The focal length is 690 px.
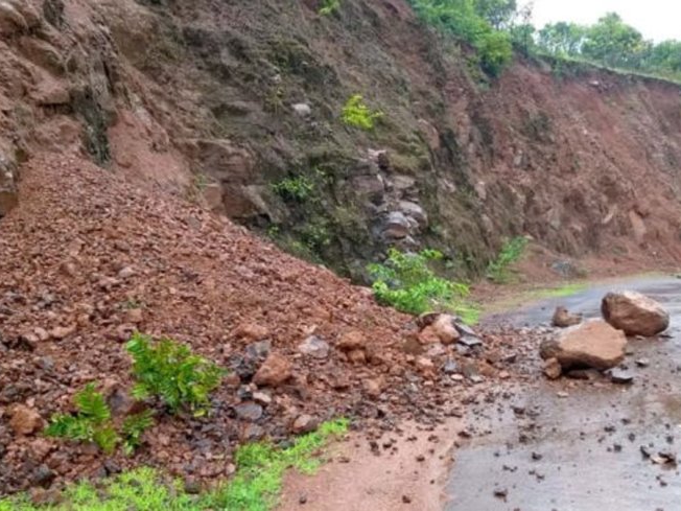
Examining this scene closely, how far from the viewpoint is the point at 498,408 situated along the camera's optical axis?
7.47m

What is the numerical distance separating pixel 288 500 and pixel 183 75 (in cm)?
1165

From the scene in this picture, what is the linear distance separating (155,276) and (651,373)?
6178mm

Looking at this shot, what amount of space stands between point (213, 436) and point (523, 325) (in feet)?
25.8

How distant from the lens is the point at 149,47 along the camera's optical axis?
14.6 meters

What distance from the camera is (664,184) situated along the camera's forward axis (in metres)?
33.0

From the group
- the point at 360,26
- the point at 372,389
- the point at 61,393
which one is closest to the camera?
the point at 61,393

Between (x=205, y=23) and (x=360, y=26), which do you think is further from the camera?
(x=360, y=26)

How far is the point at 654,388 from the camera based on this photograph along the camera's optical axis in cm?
789

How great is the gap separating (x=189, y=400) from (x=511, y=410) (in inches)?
133

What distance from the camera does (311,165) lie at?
633 inches

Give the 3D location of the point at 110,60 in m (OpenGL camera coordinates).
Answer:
(-4.10, 3.48, -12.65)

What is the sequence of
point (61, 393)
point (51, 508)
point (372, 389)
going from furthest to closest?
point (372, 389)
point (61, 393)
point (51, 508)

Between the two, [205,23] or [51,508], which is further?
[205,23]

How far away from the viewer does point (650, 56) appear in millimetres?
45115

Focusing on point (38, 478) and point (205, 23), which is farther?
point (205, 23)

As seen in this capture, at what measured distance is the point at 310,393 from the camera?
723 centimetres

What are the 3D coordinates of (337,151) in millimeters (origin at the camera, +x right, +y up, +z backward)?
(-57, 2535, -16892)

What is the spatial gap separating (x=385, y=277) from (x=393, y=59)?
1368 centimetres

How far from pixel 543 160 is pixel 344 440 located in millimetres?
24933

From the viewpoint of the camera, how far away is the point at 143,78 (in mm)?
14154

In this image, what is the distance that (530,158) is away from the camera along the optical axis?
28.8m

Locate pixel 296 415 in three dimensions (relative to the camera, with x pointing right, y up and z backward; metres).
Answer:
(-0.43, -1.55, -6.79)
